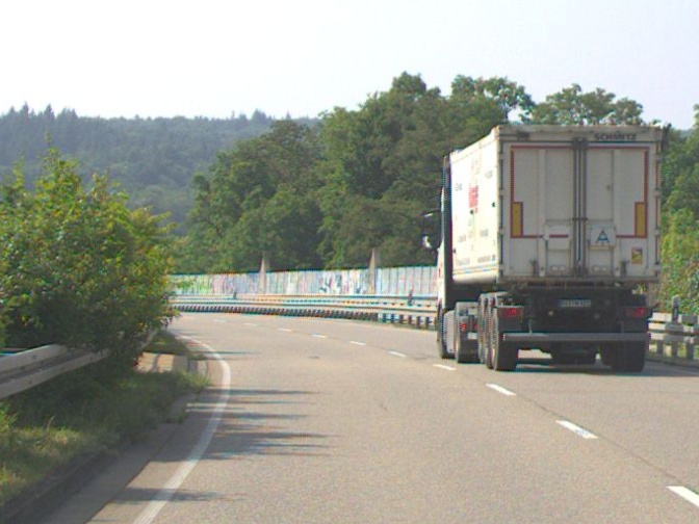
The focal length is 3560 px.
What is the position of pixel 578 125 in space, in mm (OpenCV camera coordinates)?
(3486, -2063, 54259)

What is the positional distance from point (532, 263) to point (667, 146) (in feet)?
9.80

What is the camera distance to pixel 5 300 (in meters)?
25.1

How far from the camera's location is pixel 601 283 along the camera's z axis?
2459 inches

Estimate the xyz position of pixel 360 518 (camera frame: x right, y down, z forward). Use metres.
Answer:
(0.07, 1.63, 22.78)

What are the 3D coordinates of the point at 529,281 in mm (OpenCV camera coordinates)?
(2784, 303, 55068)

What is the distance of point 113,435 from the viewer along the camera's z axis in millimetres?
28756

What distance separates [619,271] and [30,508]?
34012 millimetres

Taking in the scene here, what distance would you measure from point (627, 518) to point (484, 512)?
3.36 feet

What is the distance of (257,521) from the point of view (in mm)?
22433

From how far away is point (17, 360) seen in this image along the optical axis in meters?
25.6

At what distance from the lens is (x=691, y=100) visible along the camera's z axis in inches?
2143

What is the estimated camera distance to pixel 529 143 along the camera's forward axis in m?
54.3

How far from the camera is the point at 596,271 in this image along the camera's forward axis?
54.4 metres

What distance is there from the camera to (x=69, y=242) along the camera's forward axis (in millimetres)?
30594
